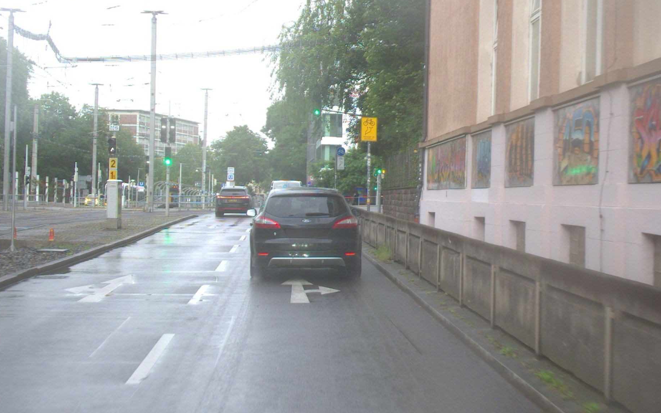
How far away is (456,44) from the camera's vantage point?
32386 mm

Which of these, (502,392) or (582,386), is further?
(502,392)

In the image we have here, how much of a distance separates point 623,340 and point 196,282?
1152 cm

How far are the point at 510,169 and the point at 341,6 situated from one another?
107ft

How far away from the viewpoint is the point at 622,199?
49.9 feet

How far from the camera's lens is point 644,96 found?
586 inches

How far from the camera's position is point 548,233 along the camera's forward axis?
63.3 ft

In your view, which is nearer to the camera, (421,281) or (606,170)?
(606,170)

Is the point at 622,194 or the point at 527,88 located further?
the point at 527,88

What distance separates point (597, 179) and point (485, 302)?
4.58 metres

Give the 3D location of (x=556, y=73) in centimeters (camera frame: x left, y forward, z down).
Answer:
(-362, 1968, -212)

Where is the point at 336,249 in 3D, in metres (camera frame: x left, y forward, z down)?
(-0.09, 18.72, 0.65)

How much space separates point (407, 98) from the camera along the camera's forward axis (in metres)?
43.2

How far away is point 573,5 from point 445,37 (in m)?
15.7

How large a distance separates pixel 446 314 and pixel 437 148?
22207 mm

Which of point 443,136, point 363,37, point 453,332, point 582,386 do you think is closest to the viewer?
point 582,386

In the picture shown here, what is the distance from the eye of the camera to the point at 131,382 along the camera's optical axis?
9522 millimetres

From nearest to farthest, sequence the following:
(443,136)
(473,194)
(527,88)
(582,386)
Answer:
(582,386) → (527,88) → (473,194) → (443,136)

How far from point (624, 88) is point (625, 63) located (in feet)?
1.15

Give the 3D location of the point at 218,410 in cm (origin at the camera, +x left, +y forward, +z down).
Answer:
(75, 830, 137)

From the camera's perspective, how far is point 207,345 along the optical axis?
1140cm

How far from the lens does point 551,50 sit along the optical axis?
22.2m

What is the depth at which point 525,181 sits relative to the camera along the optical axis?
22.2 metres
